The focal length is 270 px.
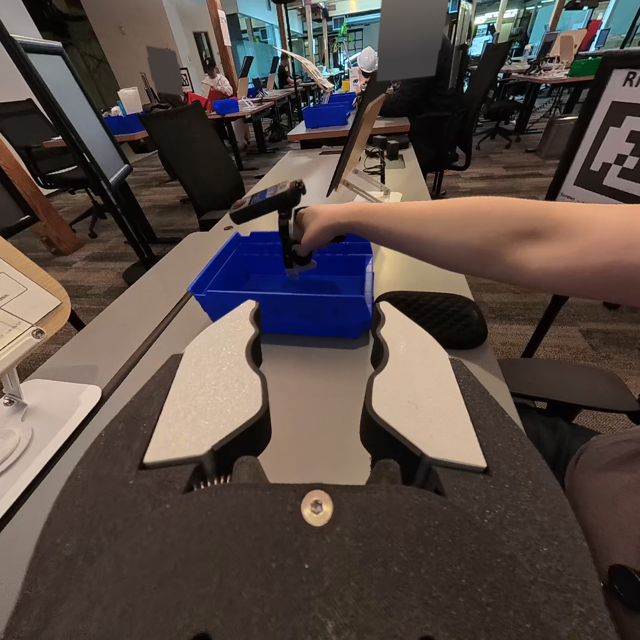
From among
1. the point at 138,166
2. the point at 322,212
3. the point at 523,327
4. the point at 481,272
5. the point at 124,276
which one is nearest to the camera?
the point at 481,272

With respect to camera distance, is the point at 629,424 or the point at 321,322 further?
the point at 629,424

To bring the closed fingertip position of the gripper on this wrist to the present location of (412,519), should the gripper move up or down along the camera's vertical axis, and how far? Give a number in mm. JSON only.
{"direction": "down", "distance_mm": 44}

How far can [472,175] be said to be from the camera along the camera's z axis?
3057mm

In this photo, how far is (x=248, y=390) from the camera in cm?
7.8

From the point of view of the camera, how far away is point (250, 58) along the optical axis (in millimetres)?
3589

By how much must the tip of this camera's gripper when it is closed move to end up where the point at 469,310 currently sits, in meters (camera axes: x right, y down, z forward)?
(0.255, -0.008, 0.313)

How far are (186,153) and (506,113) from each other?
4493mm

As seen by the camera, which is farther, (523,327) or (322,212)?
(523,327)

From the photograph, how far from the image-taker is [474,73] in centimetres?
180.0

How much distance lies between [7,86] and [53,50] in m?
4.856

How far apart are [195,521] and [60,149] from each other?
385.8cm

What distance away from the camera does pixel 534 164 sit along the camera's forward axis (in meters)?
3.134

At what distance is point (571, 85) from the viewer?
313.0 centimetres

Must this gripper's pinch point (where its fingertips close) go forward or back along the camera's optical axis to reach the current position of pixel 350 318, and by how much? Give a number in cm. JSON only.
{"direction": "forward", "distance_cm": 27.5}

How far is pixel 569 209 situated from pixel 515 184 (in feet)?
10.669

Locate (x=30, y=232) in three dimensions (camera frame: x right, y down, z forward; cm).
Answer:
(-317.2, -96.0, 294.6)

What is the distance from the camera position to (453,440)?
0.216 feet

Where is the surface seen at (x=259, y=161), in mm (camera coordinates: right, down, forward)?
(-979, -2560, 4345)

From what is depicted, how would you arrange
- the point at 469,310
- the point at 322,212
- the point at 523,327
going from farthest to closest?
1. the point at 523,327
2. the point at 469,310
3. the point at 322,212

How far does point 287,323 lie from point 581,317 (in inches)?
66.40

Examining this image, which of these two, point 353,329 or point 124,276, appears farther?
point 124,276

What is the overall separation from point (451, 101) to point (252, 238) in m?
1.759

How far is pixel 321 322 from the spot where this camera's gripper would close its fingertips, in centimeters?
29.4

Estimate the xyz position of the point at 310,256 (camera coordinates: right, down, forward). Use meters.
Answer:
(-0.016, -0.113, 0.476)

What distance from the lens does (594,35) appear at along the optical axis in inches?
139.85

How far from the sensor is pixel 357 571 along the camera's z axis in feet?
0.138
